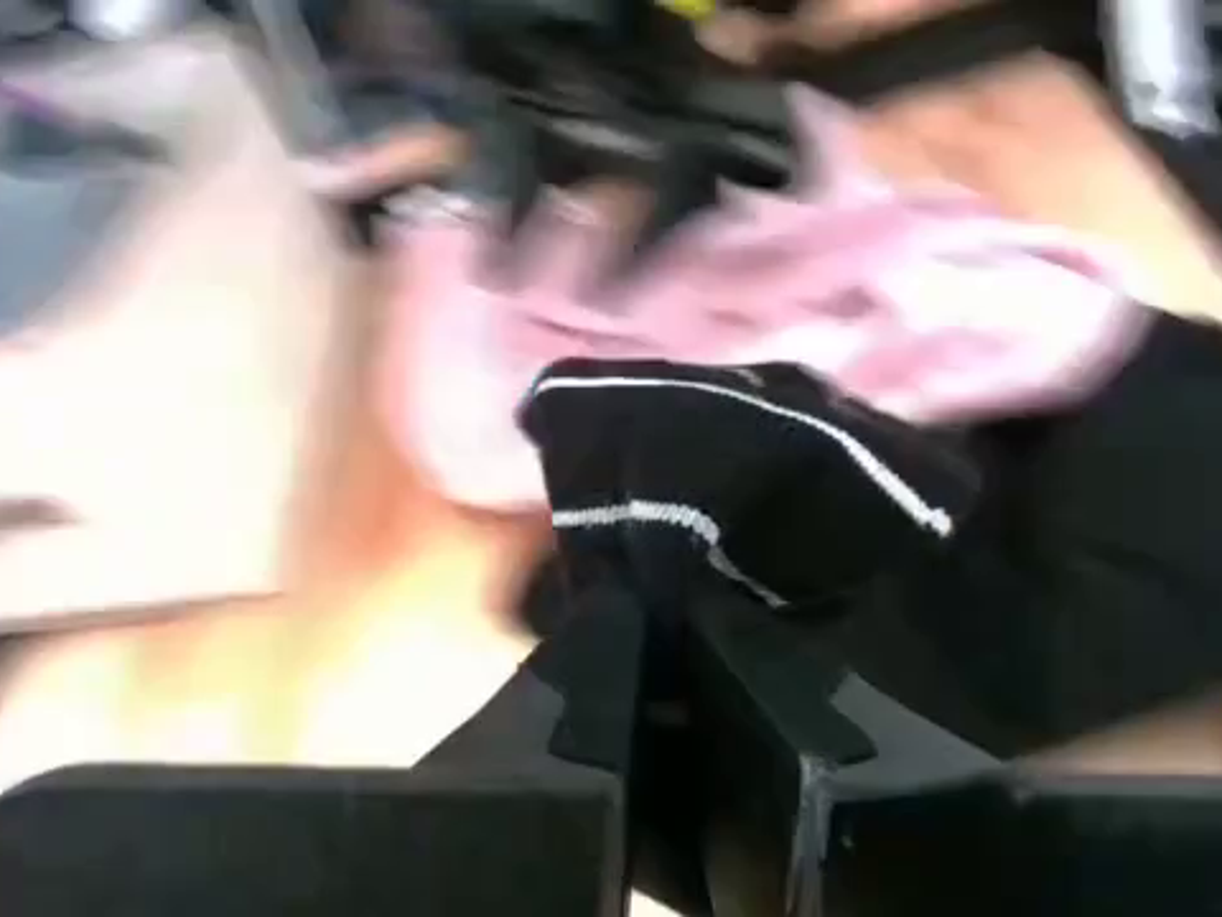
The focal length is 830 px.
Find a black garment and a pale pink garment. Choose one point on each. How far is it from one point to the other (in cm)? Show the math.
Black garment: at (1149, 576), depth ≈ 24.6 cm
Pale pink garment: at (955, 309), depth ≈ 29.7 cm
Gap in the image plane ≈ 9.7 cm
Depth gap = 29.7 − 24.6 = 5.1 cm
Straight-line distance = √(gap in the image plane² + depth gap²) = √(9.7² + 5.1²) = 11.0 cm
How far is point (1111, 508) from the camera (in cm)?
26.0
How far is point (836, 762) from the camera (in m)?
0.058
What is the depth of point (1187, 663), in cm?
24.6
